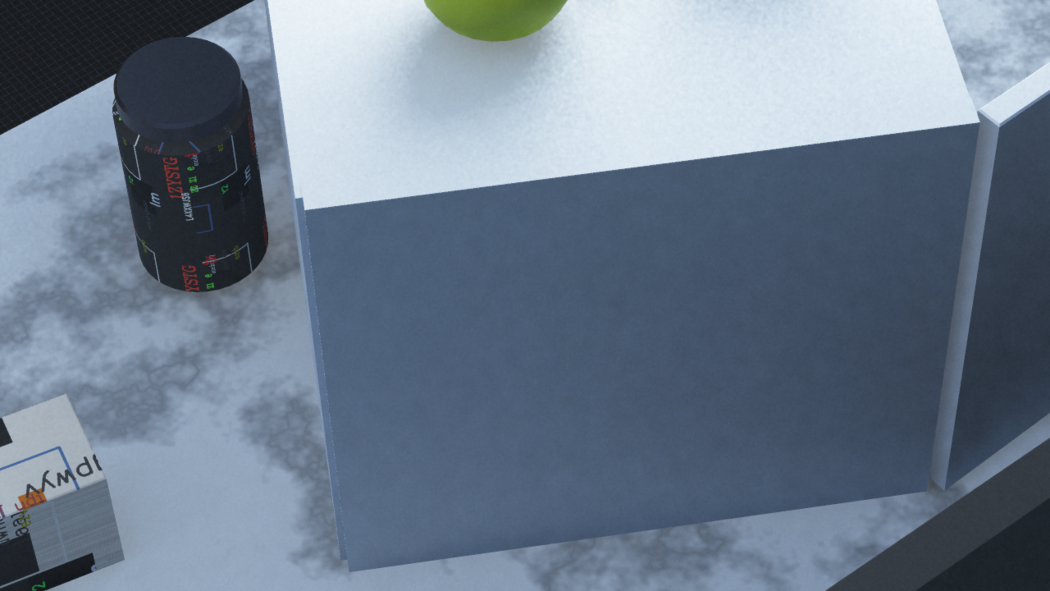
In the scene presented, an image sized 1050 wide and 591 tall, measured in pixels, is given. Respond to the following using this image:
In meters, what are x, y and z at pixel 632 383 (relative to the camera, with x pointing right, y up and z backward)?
(0.053, -0.044, -1.450)

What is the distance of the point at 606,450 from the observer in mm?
1490

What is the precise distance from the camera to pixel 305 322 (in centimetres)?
164.7

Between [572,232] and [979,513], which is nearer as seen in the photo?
[979,513]

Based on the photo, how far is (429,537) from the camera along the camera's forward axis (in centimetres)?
152.5

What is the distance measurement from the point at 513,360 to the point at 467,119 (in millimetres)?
137

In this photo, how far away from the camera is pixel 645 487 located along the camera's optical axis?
4.987 ft

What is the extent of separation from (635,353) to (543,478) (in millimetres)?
105

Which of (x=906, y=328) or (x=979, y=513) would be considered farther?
(x=906, y=328)

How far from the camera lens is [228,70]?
1579 mm

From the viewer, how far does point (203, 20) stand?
313.6cm

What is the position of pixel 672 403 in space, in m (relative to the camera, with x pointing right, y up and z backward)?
(0.074, -0.055, -1.468)

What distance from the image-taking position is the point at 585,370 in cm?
143.6

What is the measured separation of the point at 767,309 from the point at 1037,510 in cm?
36.5

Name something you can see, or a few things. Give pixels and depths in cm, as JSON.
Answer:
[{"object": "jar", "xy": [190, 163], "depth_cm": 157.3}]

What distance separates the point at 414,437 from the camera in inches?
57.37

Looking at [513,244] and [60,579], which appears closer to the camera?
[513,244]

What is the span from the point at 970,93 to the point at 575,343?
43.6cm
